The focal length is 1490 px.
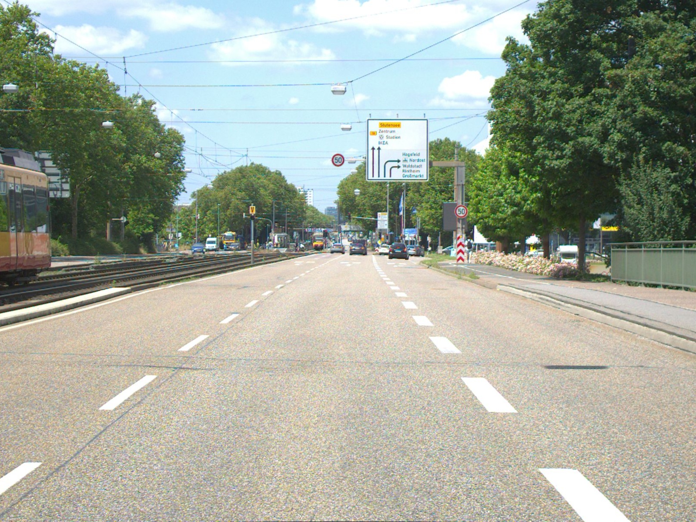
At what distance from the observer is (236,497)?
28.3 feet

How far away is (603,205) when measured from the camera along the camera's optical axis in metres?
49.9

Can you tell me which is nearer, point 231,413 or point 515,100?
point 231,413

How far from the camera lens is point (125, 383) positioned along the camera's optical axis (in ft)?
48.8

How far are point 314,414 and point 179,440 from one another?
6.56ft

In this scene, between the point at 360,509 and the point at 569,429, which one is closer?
the point at 360,509

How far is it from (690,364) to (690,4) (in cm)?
2934

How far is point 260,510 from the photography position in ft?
27.0

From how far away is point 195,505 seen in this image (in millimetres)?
8476

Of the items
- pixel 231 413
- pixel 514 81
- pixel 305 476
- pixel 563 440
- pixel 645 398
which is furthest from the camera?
pixel 514 81

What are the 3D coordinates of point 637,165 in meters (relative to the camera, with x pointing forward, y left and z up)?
(43.99, -8.54, 2.80)

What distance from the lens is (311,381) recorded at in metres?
15.4

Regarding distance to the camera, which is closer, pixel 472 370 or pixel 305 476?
pixel 305 476

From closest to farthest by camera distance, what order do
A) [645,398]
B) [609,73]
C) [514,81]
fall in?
[645,398] < [609,73] < [514,81]

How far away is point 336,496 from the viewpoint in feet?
28.6

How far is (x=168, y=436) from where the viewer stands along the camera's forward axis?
1132 cm

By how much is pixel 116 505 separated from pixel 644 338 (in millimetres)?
14763

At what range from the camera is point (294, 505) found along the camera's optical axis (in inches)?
331

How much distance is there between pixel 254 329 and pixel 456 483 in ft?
46.5

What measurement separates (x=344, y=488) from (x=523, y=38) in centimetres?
4451

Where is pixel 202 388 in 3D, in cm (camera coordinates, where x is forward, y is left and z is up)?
(1481, 145, -126)

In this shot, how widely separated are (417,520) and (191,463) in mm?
2343

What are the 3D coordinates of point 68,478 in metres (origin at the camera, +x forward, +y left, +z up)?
(9.20, 1.73, -1.34)
